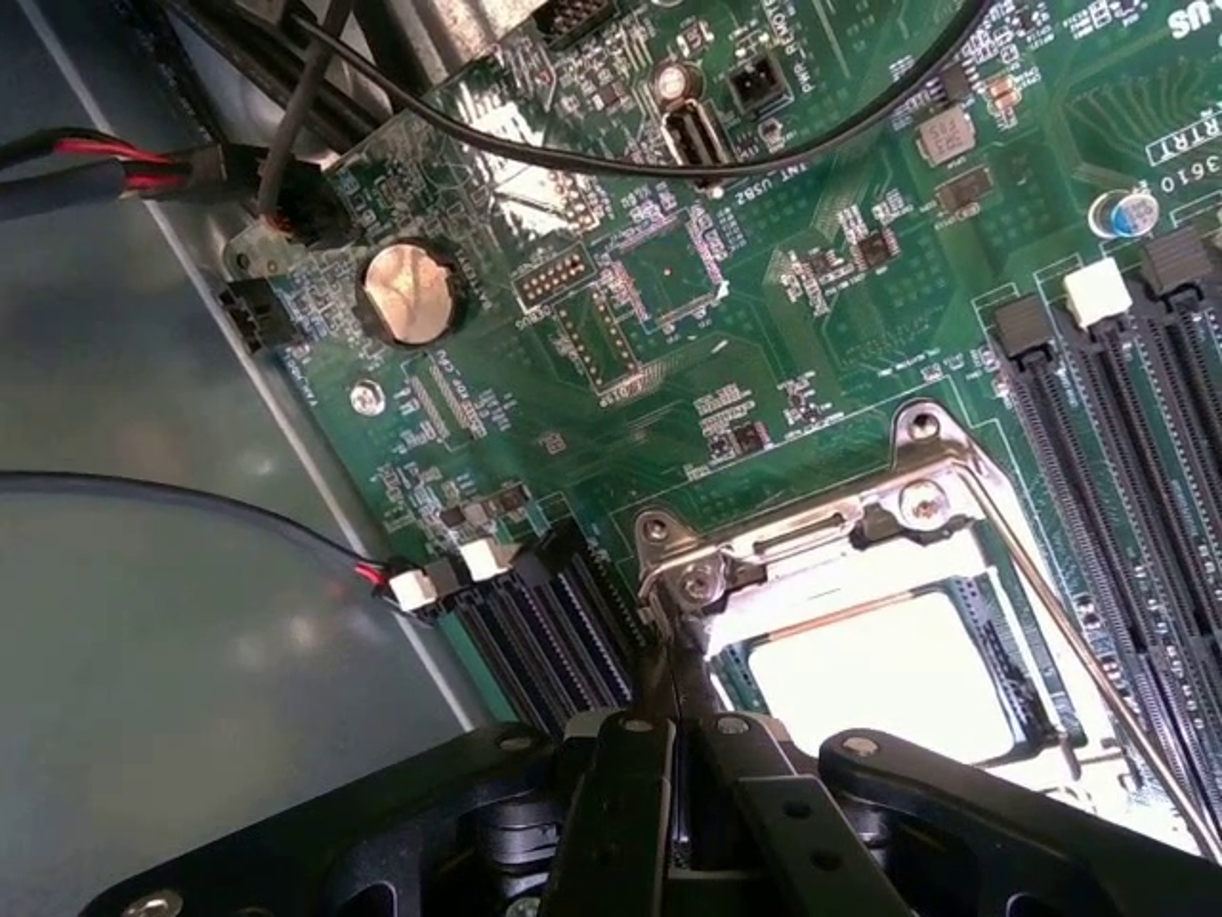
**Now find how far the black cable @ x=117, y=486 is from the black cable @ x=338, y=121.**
0.086 m

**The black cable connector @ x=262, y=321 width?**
I'd estimate 0.011 m.

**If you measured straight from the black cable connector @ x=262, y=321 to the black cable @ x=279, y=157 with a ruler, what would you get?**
Around 0.046 m.

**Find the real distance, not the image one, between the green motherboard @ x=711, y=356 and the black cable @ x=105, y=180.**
It comes to 0.105 m.

